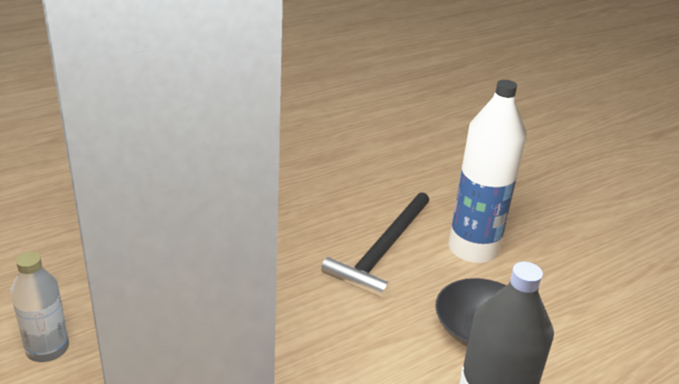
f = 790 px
the depth at the bottle seen at column 488, row 177? No need to be exact. -> ~1.2 m
Estimate the camera's range to the hammer seen at column 375, row 253. No need to be exact. -> ~1.3 m
The spot at pixel column 30, row 205 vs the spot at pixel column 536, row 137: is the first one farther from the camera? True or false? -> false
Find the distance between the bottle seen at column 488, row 177 and the hammer seen at column 375, row 253. No need to be exact. -> ~0.2 m
how far away is the spot at pixel column 174, row 132 from the camera in this shot
No need to be exact. -> ~0.7 m
Check whether the spot at pixel column 233, row 161 lies at a greater depth than the spot at pixel column 54, row 121. True or false? -> false
Looking at this photo, what's the depth of the spot at pixel column 603, row 298? No need to be exact. -> ~1.3 m
